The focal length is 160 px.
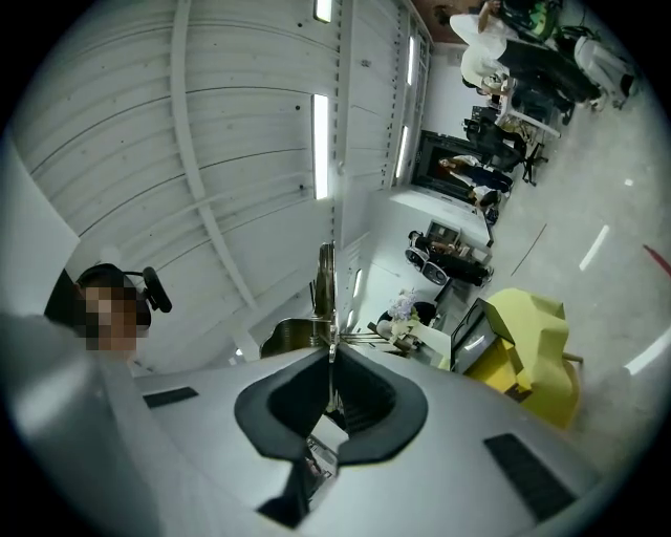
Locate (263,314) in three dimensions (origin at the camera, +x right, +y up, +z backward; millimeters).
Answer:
(-1244, -776, -2424)

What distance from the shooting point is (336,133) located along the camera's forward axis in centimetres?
214.0

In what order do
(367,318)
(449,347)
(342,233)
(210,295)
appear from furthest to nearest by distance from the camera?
(367,318)
(342,233)
(210,295)
(449,347)

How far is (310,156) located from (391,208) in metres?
2.377

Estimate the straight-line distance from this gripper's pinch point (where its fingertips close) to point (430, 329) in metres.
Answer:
0.782

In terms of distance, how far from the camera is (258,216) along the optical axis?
1903mm

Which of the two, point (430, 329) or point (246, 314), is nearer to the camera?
point (430, 329)

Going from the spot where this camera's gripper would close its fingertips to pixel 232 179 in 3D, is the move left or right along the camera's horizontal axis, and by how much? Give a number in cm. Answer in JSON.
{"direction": "left", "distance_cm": 116.5}

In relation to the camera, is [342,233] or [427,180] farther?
[427,180]

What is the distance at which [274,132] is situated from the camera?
1466 millimetres

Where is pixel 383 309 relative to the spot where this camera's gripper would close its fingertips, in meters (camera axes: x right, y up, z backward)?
(1.619, -1.488, -5.394)

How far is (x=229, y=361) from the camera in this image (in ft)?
7.545

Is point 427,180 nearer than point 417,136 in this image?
No

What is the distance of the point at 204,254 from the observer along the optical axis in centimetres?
155.1

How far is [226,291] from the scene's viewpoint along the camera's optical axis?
2002 millimetres

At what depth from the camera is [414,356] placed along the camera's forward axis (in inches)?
122.38

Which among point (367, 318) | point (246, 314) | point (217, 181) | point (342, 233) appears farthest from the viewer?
point (367, 318)

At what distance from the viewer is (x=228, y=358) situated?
225.7 centimetres

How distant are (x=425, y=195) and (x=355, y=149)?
272.2 centimetres

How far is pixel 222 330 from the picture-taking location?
6.669ft

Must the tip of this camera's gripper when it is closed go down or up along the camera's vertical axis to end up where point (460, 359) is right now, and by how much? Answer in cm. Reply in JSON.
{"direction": "down", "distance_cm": 26.2}

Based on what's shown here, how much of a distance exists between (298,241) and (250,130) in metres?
1.801

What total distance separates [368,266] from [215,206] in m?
4.415

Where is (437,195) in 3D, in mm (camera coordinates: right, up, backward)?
(3264, 2368, -4454)

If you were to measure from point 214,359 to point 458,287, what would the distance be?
16.137 ft

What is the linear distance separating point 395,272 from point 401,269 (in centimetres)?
22.3

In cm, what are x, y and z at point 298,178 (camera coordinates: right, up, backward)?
(-58.4, 128.3, -207.8)
